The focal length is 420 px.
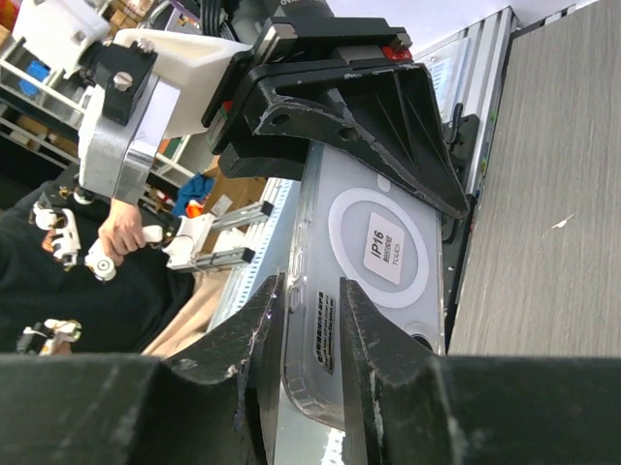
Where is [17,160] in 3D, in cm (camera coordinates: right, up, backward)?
(-219.8, 54.5, -318.7)

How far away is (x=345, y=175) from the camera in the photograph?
0.627 ft

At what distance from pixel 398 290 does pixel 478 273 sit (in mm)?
325

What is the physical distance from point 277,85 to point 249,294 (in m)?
0.085

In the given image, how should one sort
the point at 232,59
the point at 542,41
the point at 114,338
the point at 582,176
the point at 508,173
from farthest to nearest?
the point at 114,338, the point at 542,41, the point at 508,173, the point at 582,176, the point at 232,59

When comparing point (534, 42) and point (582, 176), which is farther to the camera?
point (534, 42)

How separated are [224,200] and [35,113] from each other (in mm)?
1561

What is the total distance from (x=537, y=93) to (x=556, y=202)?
17.6cm

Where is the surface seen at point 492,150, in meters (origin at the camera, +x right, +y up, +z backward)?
(0.237, 0.107, -0.537)

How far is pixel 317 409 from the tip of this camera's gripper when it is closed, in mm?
43

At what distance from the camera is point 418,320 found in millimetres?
179

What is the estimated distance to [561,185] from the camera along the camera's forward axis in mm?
439

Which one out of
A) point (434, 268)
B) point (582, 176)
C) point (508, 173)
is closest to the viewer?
point (434, 268)

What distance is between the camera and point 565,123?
1.550ft

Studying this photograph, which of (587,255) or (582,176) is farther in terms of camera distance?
(582,176)

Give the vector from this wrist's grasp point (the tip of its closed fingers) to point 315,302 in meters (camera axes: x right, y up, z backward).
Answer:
(0.001, -0.009, -0.008)

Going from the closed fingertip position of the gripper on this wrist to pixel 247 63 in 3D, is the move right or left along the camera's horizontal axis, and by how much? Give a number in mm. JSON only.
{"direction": "left", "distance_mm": 26}

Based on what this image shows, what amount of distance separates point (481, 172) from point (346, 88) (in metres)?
0.400

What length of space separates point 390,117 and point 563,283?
11.47 inches

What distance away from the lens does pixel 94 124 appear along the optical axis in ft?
0.452

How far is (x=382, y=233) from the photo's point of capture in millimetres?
190

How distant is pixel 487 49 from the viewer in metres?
0.628

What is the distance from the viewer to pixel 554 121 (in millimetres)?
485

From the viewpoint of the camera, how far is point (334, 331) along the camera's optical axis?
15.6 cm

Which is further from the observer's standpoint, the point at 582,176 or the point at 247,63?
the point at 582,176

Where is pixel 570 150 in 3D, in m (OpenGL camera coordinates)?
(0.286, 0.090, -0.450)

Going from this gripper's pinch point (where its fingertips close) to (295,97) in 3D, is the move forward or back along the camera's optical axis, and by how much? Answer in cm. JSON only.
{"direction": "forward", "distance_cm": 2.1}
